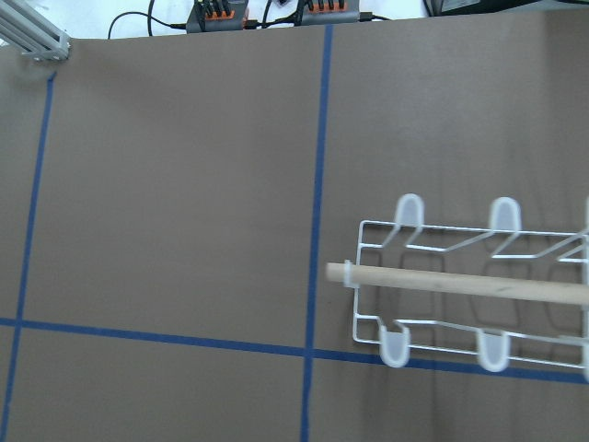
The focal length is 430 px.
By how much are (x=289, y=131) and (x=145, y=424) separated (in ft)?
1.284

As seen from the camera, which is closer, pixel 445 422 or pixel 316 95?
pixel 445 422

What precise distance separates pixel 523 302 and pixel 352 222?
195mm

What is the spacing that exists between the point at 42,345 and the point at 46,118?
31.3 centimetres

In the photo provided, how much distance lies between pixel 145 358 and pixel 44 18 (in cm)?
45.9

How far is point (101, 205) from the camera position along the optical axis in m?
0.564

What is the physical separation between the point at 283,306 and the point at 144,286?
181 millimetres

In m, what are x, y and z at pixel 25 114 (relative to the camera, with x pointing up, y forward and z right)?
(0.151, 0.612, -0.390)

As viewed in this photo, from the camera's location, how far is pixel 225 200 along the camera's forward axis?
1.731 ft

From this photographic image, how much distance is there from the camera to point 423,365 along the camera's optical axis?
0.450 metres

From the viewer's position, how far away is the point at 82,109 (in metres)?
0.592

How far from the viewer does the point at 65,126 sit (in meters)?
0.593

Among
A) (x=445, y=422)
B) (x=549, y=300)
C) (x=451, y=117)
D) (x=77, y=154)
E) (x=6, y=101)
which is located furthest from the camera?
(x=6, y=101)

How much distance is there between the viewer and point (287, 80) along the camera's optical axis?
532 mm

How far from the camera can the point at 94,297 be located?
546 millimetres

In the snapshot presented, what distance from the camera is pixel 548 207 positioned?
1.469 ft

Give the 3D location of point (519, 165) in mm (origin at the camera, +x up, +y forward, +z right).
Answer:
(59, 460, 242)

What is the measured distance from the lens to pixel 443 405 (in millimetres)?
441

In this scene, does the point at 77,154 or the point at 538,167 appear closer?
the point at 538,167

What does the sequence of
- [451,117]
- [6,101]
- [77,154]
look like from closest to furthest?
[451,117]
[77,154]
[6,101]

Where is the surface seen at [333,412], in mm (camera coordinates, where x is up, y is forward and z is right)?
(-210, 463, 41)

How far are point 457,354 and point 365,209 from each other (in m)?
0.182

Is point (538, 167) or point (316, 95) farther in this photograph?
point (316, 95)
